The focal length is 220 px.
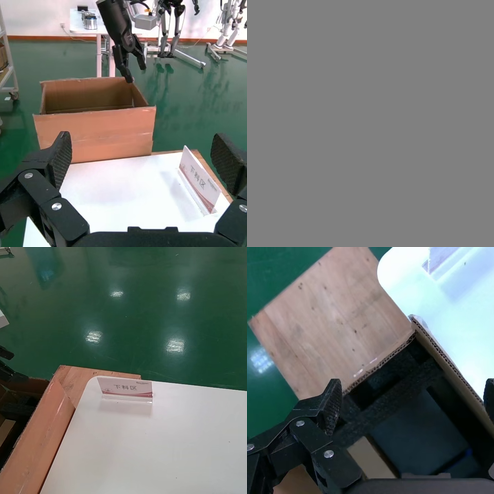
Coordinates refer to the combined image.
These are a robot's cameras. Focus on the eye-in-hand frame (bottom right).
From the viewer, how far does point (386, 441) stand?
1.452 ft

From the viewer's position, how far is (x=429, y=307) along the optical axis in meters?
0.40

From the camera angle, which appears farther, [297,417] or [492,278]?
[492,278]

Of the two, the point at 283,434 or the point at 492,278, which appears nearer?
the point at 283,434

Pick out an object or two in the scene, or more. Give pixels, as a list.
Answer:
- foam [392,396]

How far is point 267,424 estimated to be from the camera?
471 millimetres

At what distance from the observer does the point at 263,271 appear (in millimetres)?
440

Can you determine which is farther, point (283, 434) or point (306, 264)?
point (306, 264)

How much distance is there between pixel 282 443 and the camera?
10.5cm

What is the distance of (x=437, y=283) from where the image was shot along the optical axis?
15.34 inches

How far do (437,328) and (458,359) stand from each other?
69 millimetres

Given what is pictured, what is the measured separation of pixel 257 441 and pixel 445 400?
37.1cm

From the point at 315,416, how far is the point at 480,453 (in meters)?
0.42

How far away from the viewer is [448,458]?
0.43 meters

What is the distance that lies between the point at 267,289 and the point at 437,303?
316mm

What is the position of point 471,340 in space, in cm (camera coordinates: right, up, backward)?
(18.6, 5.4, -39.2)

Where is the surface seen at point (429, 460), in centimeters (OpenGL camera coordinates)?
(11.9, -18.3, -43.8)

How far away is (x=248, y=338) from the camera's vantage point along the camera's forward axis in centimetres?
45.7
